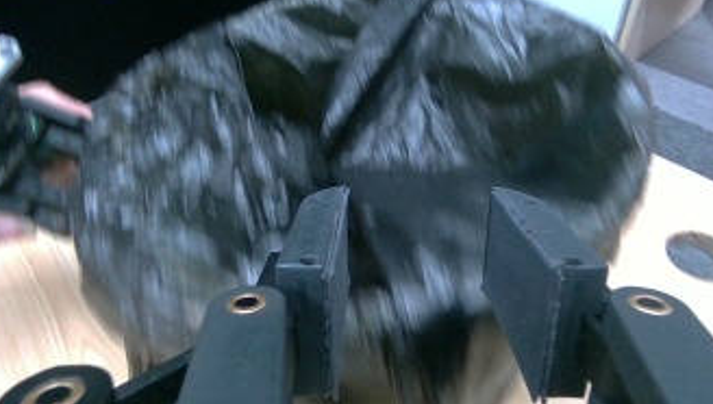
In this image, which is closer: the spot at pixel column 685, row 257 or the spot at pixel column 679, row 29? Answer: The spot at pixel column 685, row 257.
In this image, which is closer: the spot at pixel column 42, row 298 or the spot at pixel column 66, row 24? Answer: The spot at pixel column 42, row 298.
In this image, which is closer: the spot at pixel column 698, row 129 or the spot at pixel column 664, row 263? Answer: The spot at pixel column 664, row 263.
